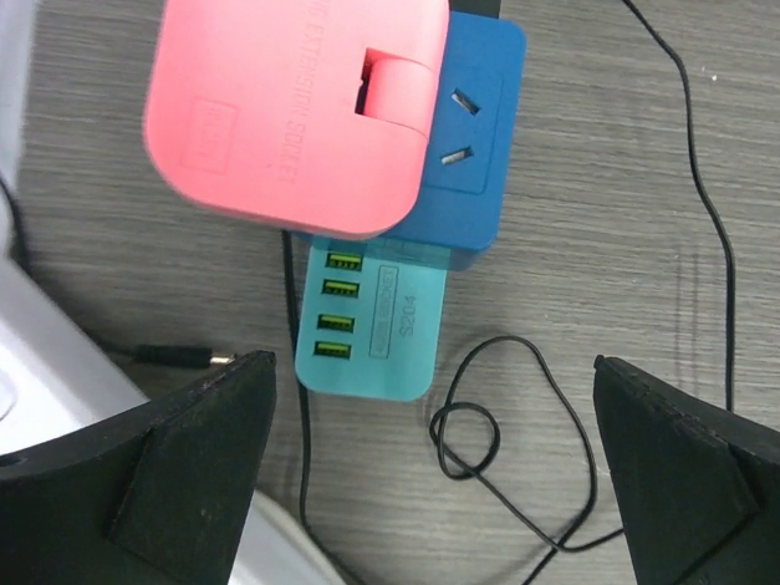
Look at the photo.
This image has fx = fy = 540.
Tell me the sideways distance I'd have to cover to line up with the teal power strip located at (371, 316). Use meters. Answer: Left: 0.023 m.
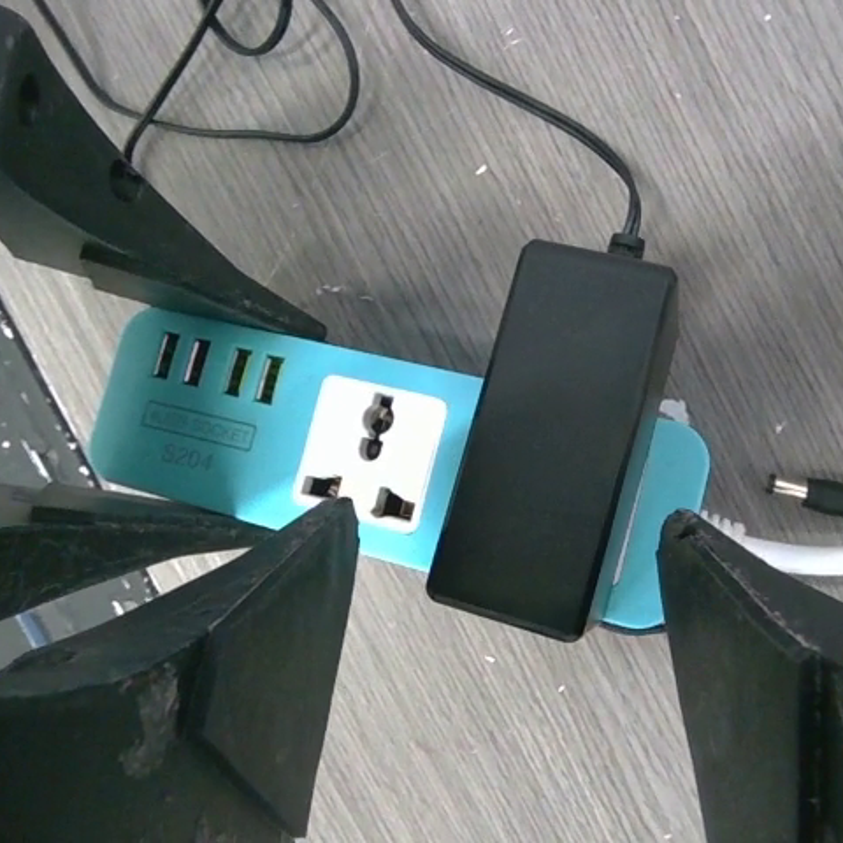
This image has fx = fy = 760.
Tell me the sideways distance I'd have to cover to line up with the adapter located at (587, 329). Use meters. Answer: Right: 0.016 m.
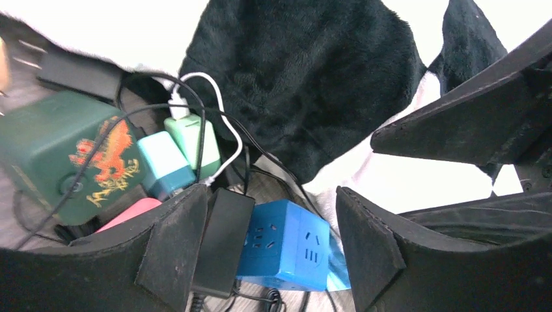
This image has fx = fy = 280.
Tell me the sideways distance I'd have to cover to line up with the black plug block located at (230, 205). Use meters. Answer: Left: 0.029 m.
